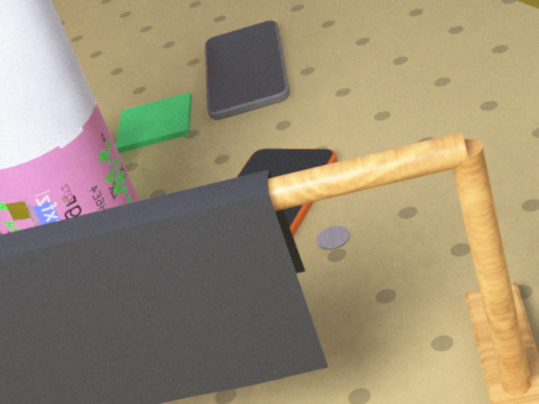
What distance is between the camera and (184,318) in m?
0.50

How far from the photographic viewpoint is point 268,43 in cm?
94.4

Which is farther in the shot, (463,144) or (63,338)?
(63,338)

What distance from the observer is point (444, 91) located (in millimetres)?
813

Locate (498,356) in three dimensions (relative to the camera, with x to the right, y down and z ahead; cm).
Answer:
(11.3, 7.6, 52.6)

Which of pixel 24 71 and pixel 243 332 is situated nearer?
pixel 243 332

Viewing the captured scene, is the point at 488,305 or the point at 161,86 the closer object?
the point at 488,305

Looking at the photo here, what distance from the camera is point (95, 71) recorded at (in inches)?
40.11

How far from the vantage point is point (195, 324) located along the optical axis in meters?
0.50

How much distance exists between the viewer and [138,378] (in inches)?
20.54

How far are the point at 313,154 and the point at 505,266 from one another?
30.1 cm

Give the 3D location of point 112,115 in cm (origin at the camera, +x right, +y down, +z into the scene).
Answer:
(-13.8, -7.6, 93.6)

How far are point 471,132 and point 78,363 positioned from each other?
36.1 cm

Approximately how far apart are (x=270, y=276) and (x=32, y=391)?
0.14 metres

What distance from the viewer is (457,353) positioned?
58.9 cm

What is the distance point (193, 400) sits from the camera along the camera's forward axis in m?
0.62

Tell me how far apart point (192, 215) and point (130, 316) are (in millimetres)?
66
